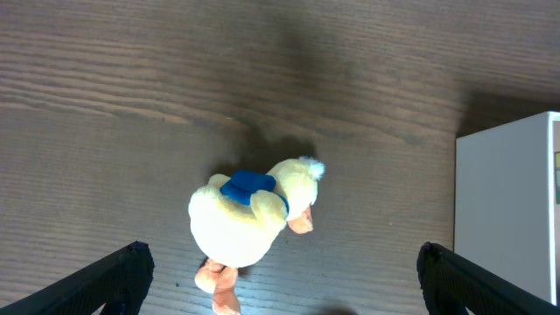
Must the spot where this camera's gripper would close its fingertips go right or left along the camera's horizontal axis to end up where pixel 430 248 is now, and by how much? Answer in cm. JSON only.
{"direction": "right", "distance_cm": 5.1}

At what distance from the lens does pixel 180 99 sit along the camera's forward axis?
0.290m

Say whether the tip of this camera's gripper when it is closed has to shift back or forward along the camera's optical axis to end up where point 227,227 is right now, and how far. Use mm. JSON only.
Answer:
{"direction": "forward", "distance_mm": 120}

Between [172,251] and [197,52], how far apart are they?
8.00 inches

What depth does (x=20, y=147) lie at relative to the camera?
27.5 cm

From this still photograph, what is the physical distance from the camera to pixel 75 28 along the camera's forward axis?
0.963 ft

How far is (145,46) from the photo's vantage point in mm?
295

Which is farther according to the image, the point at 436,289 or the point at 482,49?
the point at 482,49

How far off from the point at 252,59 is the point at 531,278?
29.6cm

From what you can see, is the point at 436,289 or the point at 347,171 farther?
the point at 347,171

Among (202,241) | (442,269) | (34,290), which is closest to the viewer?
(442,269)

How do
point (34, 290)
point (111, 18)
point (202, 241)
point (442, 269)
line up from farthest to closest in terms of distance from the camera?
point (111, 18) → point (34, 290) → point (202, 241) → point (442, 269)

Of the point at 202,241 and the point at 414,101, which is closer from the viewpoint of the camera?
the point at 202,241

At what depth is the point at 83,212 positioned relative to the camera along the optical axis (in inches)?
10.66

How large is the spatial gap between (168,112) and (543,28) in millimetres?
431

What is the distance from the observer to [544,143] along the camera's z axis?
192 mm

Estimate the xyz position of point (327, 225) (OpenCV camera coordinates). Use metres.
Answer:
(0.045, 0.067, 0.282)

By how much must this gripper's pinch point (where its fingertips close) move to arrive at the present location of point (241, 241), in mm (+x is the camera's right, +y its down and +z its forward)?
(-30, 30, 121)

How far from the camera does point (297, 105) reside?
0.970ft

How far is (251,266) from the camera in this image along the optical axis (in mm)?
273

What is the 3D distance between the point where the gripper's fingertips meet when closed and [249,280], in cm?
19.7

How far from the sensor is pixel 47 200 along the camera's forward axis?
0.887 ft

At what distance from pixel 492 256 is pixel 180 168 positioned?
28.5cm

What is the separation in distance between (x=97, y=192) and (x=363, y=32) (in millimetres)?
320

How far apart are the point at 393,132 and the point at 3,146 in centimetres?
38.9

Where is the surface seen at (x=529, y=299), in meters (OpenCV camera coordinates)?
(0.053, 0.030, 0.060)

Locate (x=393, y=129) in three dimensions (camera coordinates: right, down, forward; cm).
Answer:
(11.7, -2.9, 29.8)
